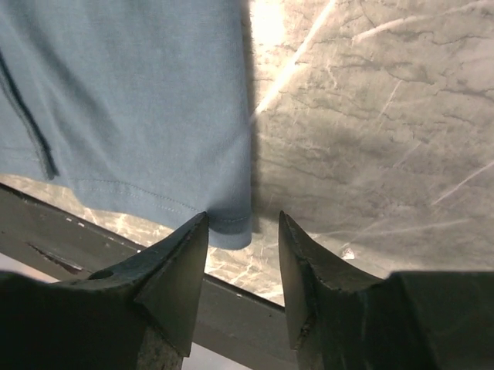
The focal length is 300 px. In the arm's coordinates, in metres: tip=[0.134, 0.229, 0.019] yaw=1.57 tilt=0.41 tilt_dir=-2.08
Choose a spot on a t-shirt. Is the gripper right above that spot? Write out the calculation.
T-shirt: pixel (131, 100)
Where the gripper would land: (244, 217)
Gap right in the picture: about -0.052 m
Gap up in the picture: about 0.054 m
Picture right, in the arm's axes = (cos(yaw), sin(yaw)) = (cos(1.57), sin(1.57)) = (0.001, 1.000)
Picture up, in the arm's axes = (-sin(yaw), cos(yaw)) = (-1.000, 0.001)
Move = gap right * picture right + gap up * picture up = -0.052 * (0.001, 1.000) + 0.054 * (-1.000, 0.001) = (-0.054, -0.052) m
New position = tip + move = (0.134, 0.229) + (-0.054, -0.052) = (0.080, 0.177) m
Length of the move = sqrt((-0.054)^2 + (-0.052)^2) = 0.075 m
Lined up (within 0.02 m)? 0.075 >= 0.02, so no
